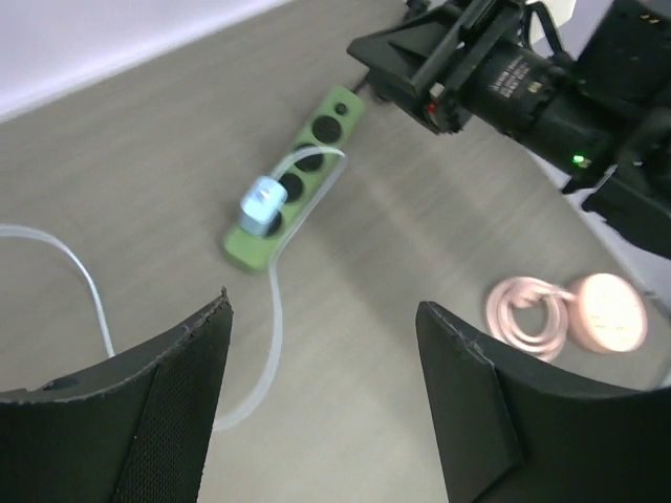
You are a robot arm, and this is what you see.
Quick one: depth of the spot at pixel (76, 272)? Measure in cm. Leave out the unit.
37.6
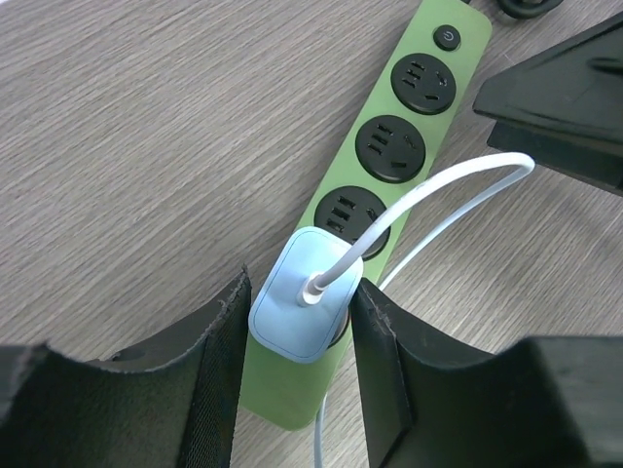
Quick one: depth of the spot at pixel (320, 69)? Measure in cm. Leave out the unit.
22.7
